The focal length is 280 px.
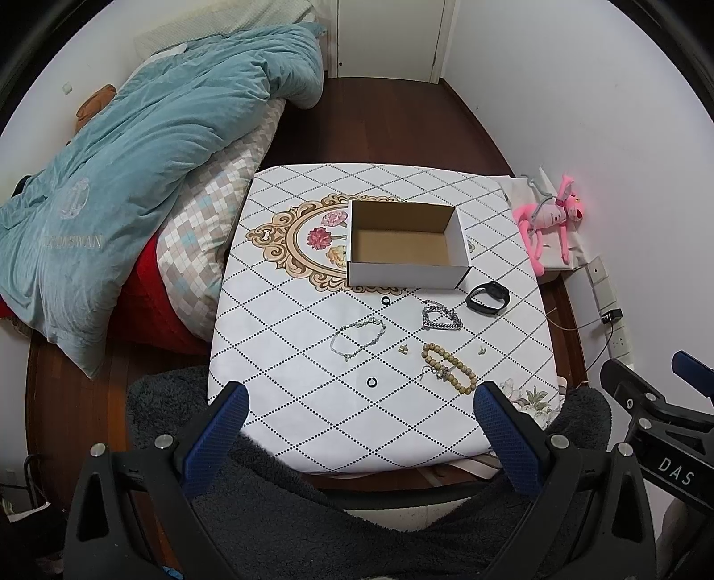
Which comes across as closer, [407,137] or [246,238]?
[246,238]

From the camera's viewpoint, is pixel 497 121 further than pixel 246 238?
Yes

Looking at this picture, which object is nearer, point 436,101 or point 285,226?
point 285,226

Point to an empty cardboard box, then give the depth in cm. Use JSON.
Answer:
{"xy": [404, 250], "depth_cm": 45.0}

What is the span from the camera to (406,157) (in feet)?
3.987

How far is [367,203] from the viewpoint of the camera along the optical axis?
1.343 feet

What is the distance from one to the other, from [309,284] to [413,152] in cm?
115.6

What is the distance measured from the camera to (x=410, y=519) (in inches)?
11.72

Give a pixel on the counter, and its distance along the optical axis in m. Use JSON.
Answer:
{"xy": [277, 384], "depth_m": 0.357}

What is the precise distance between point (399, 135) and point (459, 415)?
144.3 centimetres

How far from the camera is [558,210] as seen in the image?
2.408ft

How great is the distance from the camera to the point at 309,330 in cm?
39.0

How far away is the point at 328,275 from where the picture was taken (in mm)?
428

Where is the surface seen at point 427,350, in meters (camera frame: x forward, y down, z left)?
(0.383, 0.067, -0.097)

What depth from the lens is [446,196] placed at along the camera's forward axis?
1.684ft

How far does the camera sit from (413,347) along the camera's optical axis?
1.267 feet

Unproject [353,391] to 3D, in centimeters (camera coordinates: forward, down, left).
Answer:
(35.9, 11.8, 0.9)

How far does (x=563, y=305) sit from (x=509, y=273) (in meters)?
0.672

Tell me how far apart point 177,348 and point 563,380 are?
847 mm
